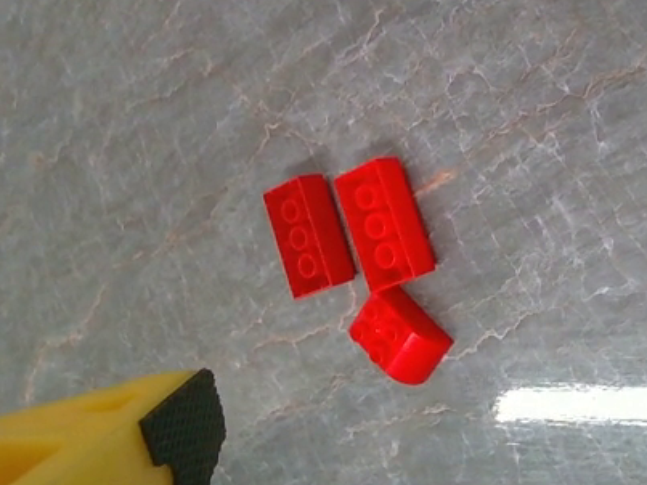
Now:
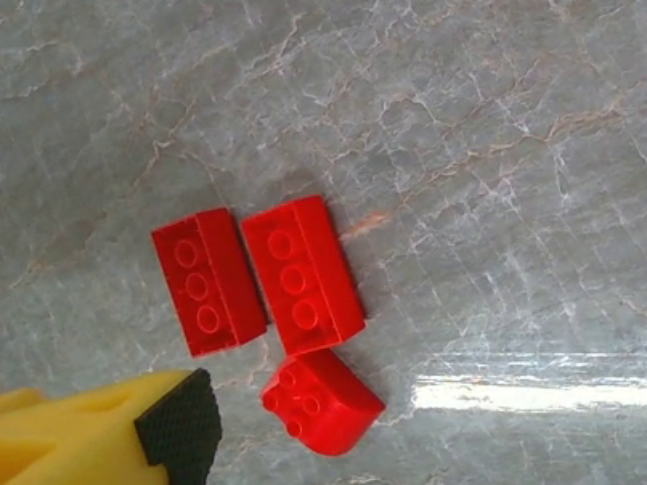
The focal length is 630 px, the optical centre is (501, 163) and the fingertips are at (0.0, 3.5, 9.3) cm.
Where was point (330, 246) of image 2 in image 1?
[406, 200]
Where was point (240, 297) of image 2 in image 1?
[332, 247]
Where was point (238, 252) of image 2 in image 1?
[331, 210]
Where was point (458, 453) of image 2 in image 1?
[516, 382]
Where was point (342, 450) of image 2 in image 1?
[418, 381]
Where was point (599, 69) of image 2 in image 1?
[626, 32]
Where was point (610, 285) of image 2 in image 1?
[643, 219]
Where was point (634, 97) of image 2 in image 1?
out of view
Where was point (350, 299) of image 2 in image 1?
[423, 245]
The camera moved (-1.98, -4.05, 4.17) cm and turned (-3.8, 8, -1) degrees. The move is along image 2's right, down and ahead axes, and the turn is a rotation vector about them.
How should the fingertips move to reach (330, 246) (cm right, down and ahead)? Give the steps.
Same point in image 1: (406, 200)
Lens distortion: small
With the camera's turn undone = (406, 200) rotated by (3.8, -8, 1) degrees = (313, 156)
Disparity in y = 156 - 246 = -90 px
Pixels from centre = 156 - 163 = -7 px
Depth = (focal length * move down - pixels from centre * move ahead) / disparity = (630 * (-4.05) - (-7) * 4.17) / (-90) = (-2551.5 - (-29.19)) / (-90) = -2522.31 / (-90) = 28.0 cm
Right of the camera = (x - centre x) * depth / focal length = (330 - 501) * 28.0 / 630 = -7.6 cm
Down from the camera = (y - centre y) * depth / focal length = (246 - 163) * 28.0 / 630 = 3.7 cm
From the fingertips = (right, down, depth) - fingertips = (-7.6, 3.7, 28.0) - (0.0, 3.5, 9.3) = (-7.6, 0.2, 18.7) cm
Is that point where the fingertips would close? no
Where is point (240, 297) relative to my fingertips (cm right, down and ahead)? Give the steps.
Same point in image 1: (332, 247)
Lens distortion: small
With the camera's turn undone = (332, 247) rotated by (3.8, -8, 1) degrees = (234, 204)
Disparity in y = 204 - 297 = -93 px
Pixels from centre = 204 - 163 = 41 px
Depth = (focal length * move down - pixels from centre * move ahead) / disparity = (630 * (-4.05) - 41 * 4.17) / (-93) = (-2551.5 - 170.97) / (-93) = -2722.47 / (-93) = 29.3 cm
Right of the camera = (x - centre x) * depth / focal length = (240 - 501) * 29.3 / 630 = -12.1 cm
Down from the camera = (y - centre y) * depth / focal length = (297 - 163) * 29.3 / 630 = 6.2 cm
From the fingertips = (right, down, depth) - fingertips = (-12.1, 6.2, 29.3) - (0.0, 3.5, 9.3) = (-12.1, 2.7, 20.0) cm
Is that point where the fingertips would close? no
